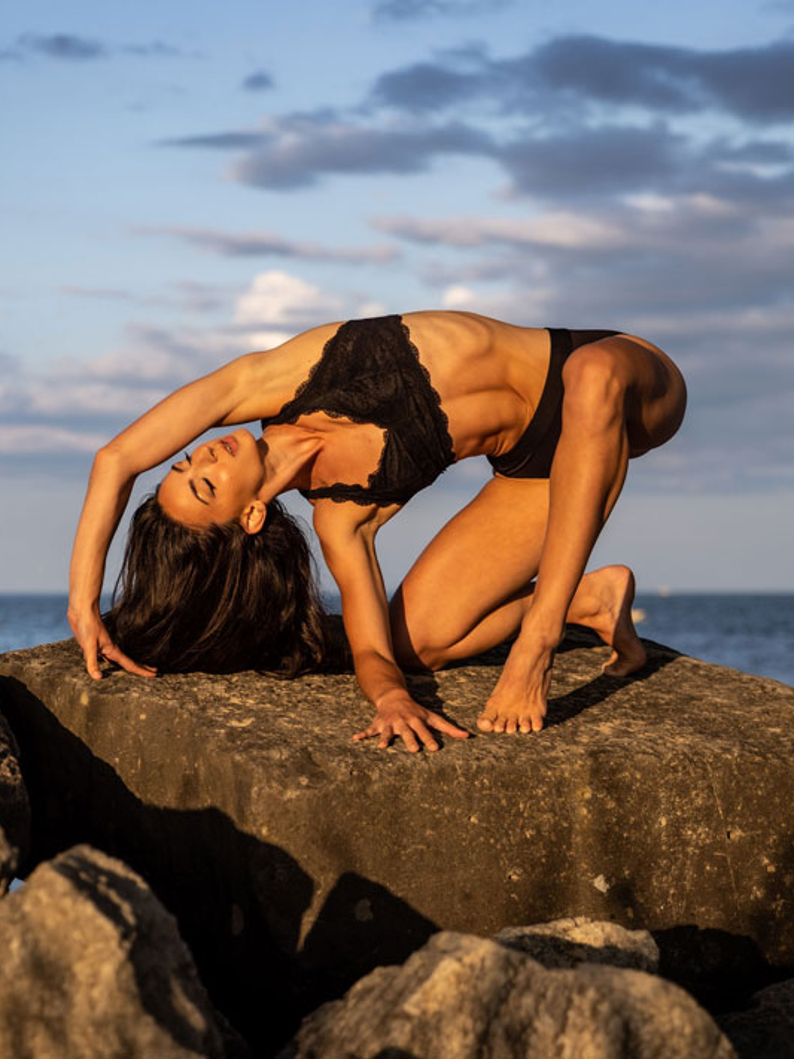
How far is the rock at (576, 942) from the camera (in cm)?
296.3
